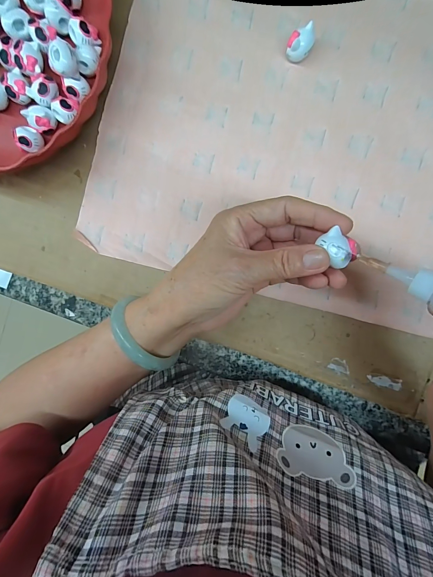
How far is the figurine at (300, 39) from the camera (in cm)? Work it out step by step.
Endpoints: (312, 20), (289, 61)
Actual span ≈ 4.1 cm
Apparent span = √((312 − 289)² + (61 − 20)²) = 47 px
Focal length ≈ 290 px
Distance = focal length × actual span / apparent span = 290 × 4.1 / 47 = 25.3 cm
